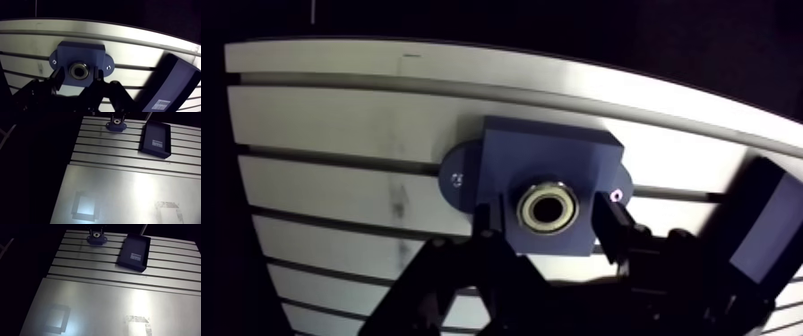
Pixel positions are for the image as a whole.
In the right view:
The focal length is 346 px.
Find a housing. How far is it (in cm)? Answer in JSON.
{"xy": [545, 160], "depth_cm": 17.5}
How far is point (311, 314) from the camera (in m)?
0.266
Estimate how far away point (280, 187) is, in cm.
20.7
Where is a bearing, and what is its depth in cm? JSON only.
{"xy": [528, 209], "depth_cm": 17.8}
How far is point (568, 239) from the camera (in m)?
0.197
